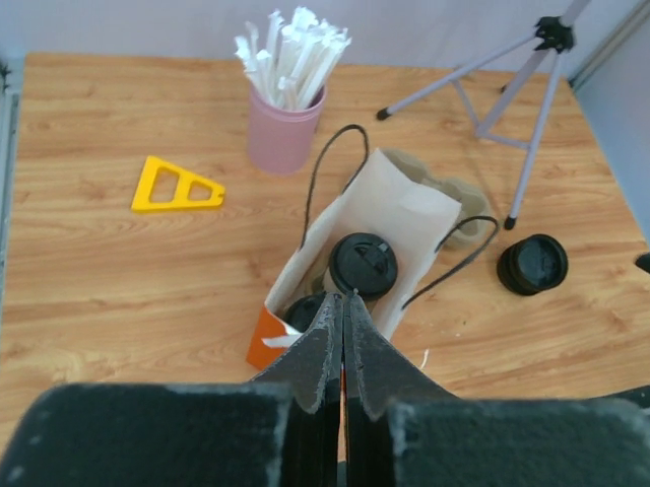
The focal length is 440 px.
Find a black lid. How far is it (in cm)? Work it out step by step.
Pixel: (363, 263)
Edge pixels: (329, 266), (397, 266)
Apparent size = 397 - 329 = 68 px
Physical size: about 9.0 cm
Distance = focal length * physical size / apparent size = 440 * 9.0 / 68 = 58.2 cm
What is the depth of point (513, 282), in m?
0.73
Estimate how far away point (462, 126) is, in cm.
89.1
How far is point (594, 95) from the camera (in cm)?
102.8
